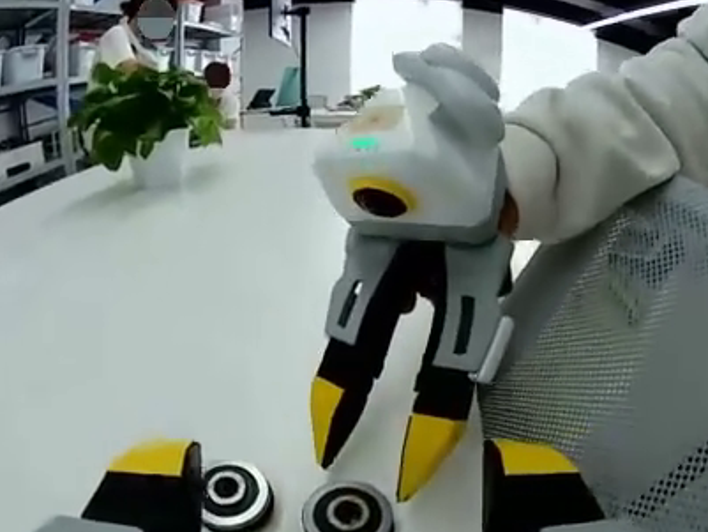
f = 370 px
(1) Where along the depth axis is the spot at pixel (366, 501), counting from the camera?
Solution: 153 mm
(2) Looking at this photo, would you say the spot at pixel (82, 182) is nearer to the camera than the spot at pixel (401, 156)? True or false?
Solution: False
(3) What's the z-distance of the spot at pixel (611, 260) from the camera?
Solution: 207 mm
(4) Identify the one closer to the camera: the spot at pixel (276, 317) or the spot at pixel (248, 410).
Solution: The spot at pixel (248, 410)
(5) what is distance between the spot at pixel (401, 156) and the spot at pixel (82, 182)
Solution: 1133 mm
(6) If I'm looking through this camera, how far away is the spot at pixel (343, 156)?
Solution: 141 mm
